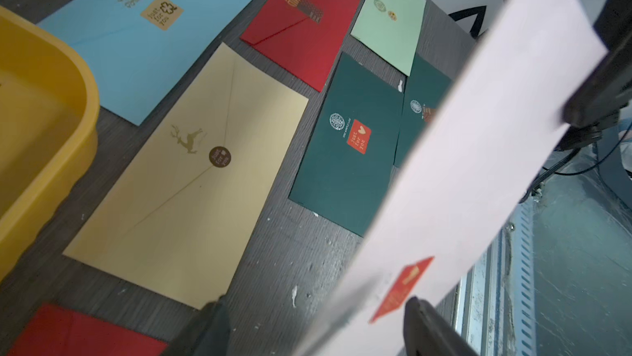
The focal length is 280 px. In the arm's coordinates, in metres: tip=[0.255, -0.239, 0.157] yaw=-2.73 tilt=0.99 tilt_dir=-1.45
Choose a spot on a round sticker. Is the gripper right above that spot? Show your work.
Round sticker: at (218, 155)
Where the gripper would land: (235, 314)
Offset right in the picture ≈ -0.031 m
Offset up in the picture ≈ 0.122 m
Picture right, in the arm's axes = (cos(yaw), sin(yaw)) = (cos(-2.73), sin(-2.73)) = (-0.916, -0.400)
Picture up, in the arm's axes = (-sin(yaw), cos(yaw)) = (0.400, -0.916)
Move = offset right * picture right + offset up * picture up = -0.031 * (-0.916, -0.400) + 0.122 * (0.400, -0.916) = (0.077, -0.099) m
New position = tip + move = (0.255, -0.239) + (0.077, -0.099) = (0.332, -0.338) m
Length of the move = sqrt(0.077^2 + (-0.099)^2) = 0.125 m
Lined up (within 0.02 m)? 0.125 >= 0.02, so no
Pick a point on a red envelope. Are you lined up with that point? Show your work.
Red envelope: at (297, 30)
Where the gripper would land: (235, 314)
Offset right in the picture ≈ 0.042 m
Offset up in the picture ≈ 0.306 m
Picture right, in the arm's axes = (cos(yaw), sin(yaw)) = (cos(-2.73), sin(-2.73)) = (-0.916, -0.400)
Picture up, in the arm's axes = (-sin(yaw), cos(yaw)) = (0.400, -0.916)
Move = offset right * picture right + offset up * picture up = 0.042 * (-0.916, -0.400) + 0.306 * (0.400, -0.916) = (0.084, -0.297) m
New position = tip + move = (0.255, -0.239) + (0.084, -0.297) = (0.339, -0.536) m
Length of the move = sqrt(0.084^2 + (-0.297)^2) = 0.309 m
Lined up (within 0.02 m)? 0.309 >= 0.02, so no
